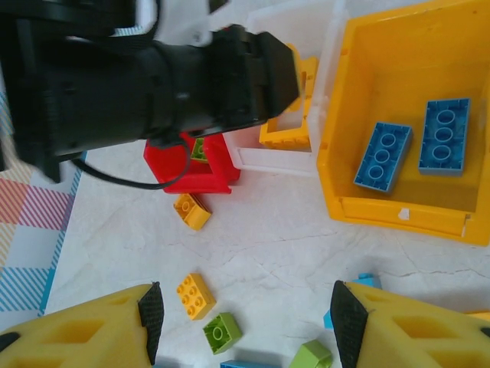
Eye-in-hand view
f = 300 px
fingertip distance (the orange-yellow bin at (367, 208)):
7.6 inches
the white bin at (272, 159) left/right from fingers:
Right 1.2 inches
the white bin at (272, 159) forward offset from fingertips along the tool axis:
9.4 inches
